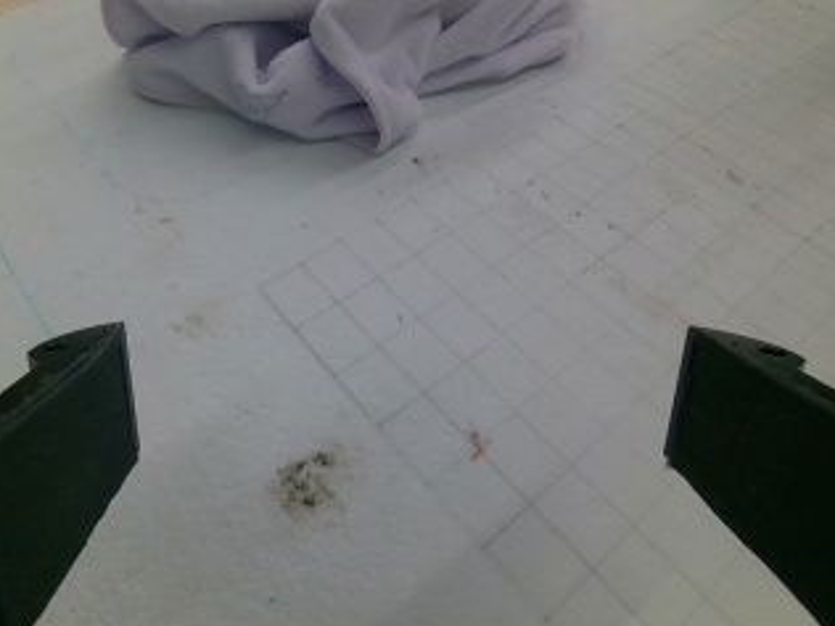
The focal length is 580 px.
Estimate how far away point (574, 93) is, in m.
0.30
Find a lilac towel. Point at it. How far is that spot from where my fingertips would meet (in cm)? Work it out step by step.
Where the fingertips would meet: pixel (392, 355), depth ≈ 11.4 cm
Lilac towel: pixel (321, 67), depth ≈ 24.4 cm
Ahead = object depth - fingertip depth = 24.4 - 11.4 = 13.0 cm
Right of the fingertips ≈ -1.9 cm
Down from the fingertips ≈ -11.4 cm
Distance = √(ahead² + right² + down²) = √(13.0² + (-1.9)² + (-11.4)²) = 17.4 cm
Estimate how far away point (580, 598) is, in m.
0.16
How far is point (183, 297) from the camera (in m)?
0.22
